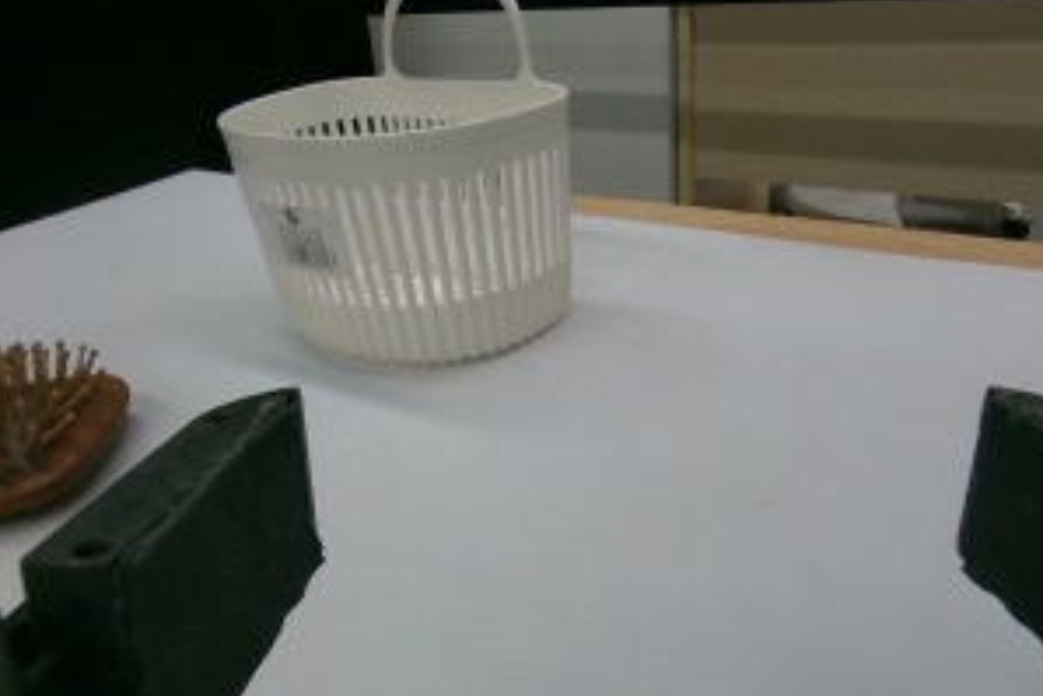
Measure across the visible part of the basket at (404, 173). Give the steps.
Physical size: about 13.6 cm
Opposite edges: (257, 223), (565, 117)
Size in the image = sqrt((565 - 257)^2 + (223 - 117)^2) = 326 px
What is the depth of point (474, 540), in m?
0.232
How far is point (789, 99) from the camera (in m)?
1.384
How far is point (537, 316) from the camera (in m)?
0.338
